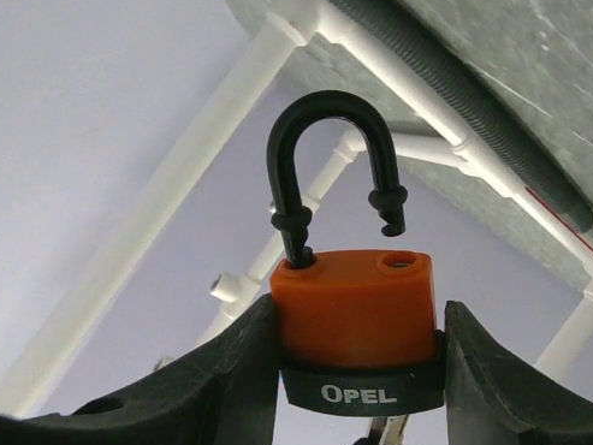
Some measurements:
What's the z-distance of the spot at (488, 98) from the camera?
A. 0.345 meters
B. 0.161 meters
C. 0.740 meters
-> A. 0.345 meters
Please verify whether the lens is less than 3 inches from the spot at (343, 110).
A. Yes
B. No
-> B. No
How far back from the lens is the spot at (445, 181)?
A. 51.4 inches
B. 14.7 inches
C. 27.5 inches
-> C. 27.5 inches
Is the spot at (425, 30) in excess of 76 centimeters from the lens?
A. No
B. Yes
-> A. No
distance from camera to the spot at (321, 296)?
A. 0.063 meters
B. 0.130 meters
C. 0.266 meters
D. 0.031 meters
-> B. 0.130 meters
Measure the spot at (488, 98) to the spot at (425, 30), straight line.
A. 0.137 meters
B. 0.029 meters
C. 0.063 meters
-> C. 0.063 meters
